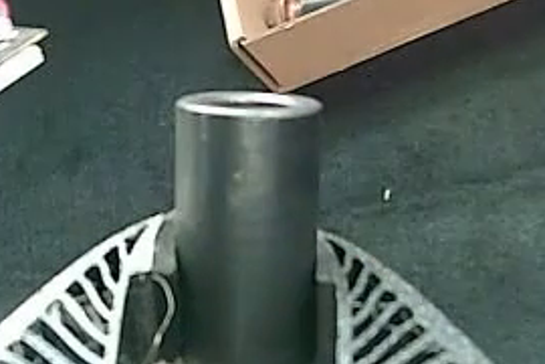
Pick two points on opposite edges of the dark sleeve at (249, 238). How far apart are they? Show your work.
True size ≈ 1.9 cm
Edges: (175, 237), (315, 240)
Apparent size = √((315 − 175)² + (240 − 237)²) = 140 px
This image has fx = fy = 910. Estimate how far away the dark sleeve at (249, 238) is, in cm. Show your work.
Distance from the camera = focal length × true size / apparent size = 910 × 1.9 / 140 = 12.3 cm
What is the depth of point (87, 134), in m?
0.41
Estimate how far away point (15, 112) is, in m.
0.44
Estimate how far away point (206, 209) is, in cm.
12.1
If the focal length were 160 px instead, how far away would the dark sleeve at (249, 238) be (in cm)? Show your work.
Distance from the camera = focal length × true size / apparent size = 160 × 1.9 / 140 = 2.2 cm
